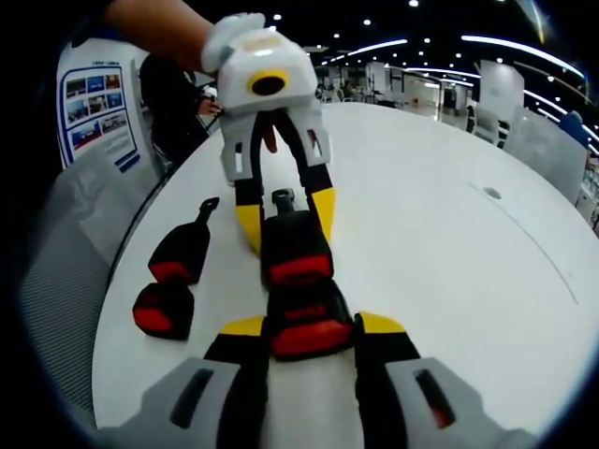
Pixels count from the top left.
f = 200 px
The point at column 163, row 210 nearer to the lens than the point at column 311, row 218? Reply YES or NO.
NO.
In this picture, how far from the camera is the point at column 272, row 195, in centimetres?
24.9cm.
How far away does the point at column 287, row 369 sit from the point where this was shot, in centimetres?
10.1cm.
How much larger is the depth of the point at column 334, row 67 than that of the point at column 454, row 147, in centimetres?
389.7cm.
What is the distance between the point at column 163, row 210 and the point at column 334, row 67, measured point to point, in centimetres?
628.2cm.
